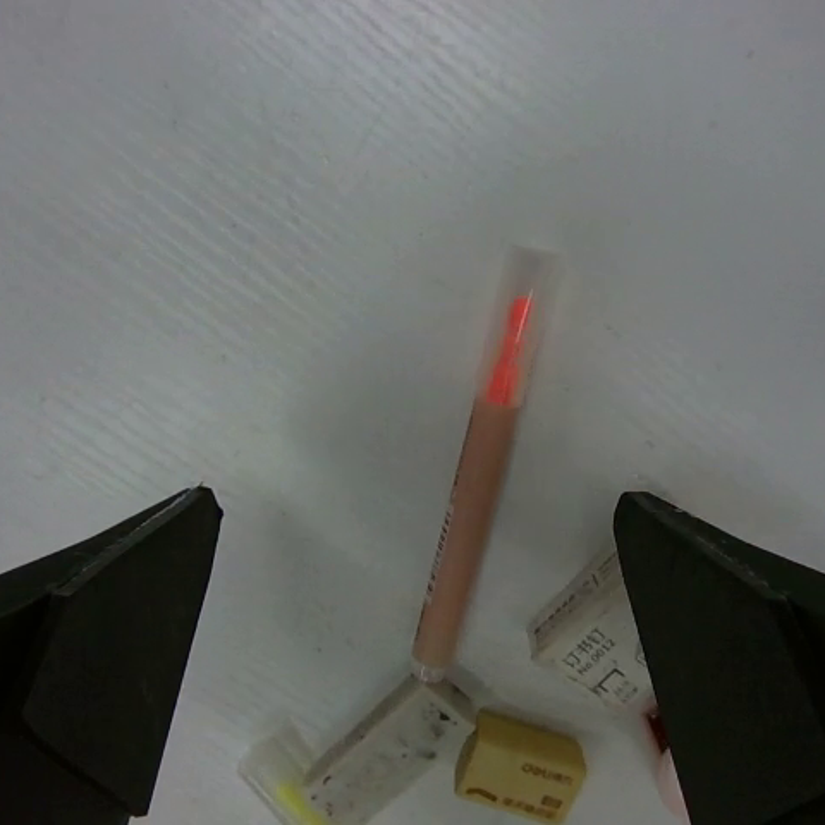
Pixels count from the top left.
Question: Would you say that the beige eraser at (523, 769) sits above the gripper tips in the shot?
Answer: No

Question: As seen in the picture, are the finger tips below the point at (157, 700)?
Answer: No

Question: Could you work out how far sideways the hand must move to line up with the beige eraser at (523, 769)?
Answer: Right 3 centimeters

